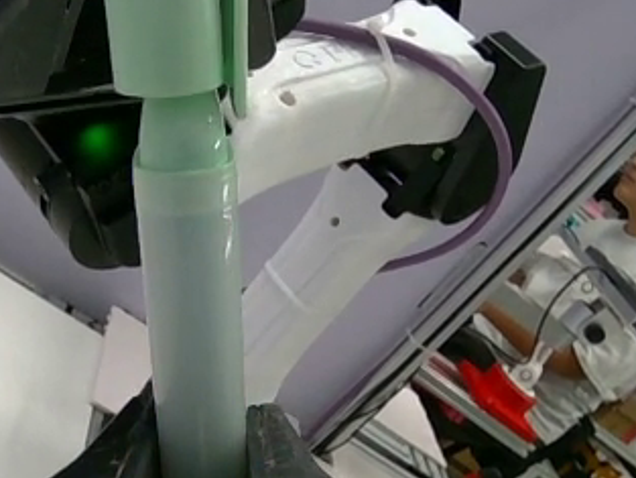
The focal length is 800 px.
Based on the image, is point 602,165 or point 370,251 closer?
point 370,251

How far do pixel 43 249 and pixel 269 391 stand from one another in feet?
1.244

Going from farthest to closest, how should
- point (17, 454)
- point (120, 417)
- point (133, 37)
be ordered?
1. point (17, 454)
2. point (120, 417)
3. point (133, 37)

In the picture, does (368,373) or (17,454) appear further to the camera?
(368,373)

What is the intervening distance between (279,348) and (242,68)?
44.4 cm

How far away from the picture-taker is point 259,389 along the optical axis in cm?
55.0

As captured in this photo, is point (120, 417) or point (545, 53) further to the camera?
point (545, 53)

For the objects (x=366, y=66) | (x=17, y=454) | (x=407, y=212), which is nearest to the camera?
(x=366, y=66)

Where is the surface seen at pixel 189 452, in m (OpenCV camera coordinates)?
(-0.019, 0.031, 0.112)

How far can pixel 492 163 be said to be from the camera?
47.2cm

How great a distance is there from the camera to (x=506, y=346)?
159.3cm

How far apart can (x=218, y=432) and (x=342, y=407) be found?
843 millimetres

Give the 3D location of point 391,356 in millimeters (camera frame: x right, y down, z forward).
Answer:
(83, 137, 925)

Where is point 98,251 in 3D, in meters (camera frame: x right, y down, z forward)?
(-0.083, 0.005, 0.296)

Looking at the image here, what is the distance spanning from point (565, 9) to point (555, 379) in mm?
1150

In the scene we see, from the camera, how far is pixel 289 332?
1.742 ft

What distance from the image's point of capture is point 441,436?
5.293 ft

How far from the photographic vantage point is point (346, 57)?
0.380 m

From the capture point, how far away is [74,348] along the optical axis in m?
0.751

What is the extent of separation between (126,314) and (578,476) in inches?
147.31

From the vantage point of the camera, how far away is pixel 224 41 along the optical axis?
0.327 feet

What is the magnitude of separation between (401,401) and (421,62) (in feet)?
3.138

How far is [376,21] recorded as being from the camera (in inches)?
16.14
